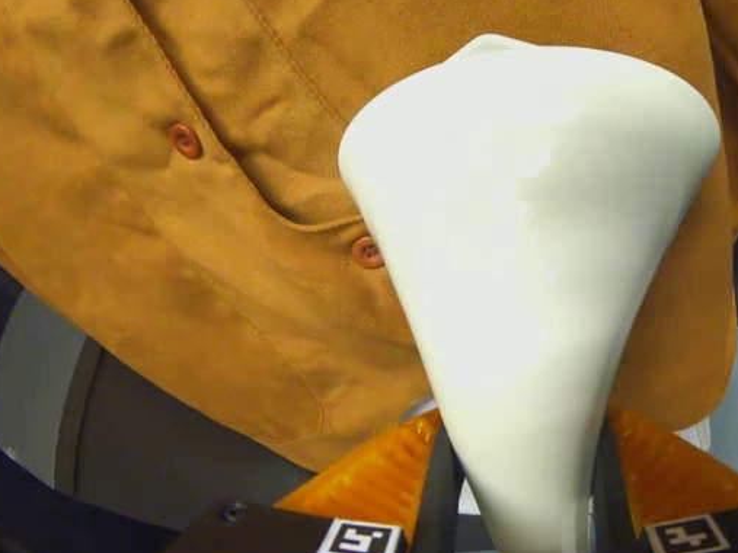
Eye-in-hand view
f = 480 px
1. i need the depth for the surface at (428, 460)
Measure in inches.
Roughly 4.7 in from the viewpoint.
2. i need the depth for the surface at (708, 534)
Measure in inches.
Roughly 2.2 in from the viewpoint.
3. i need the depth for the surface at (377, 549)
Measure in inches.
Roughly 2.9 in from the viewpoint.
